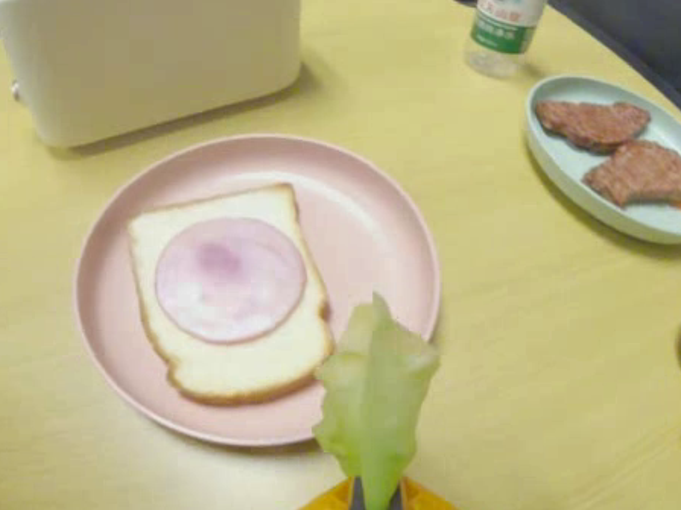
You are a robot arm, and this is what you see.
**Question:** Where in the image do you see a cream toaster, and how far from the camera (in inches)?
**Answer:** column 151, row 35, 11.1 in

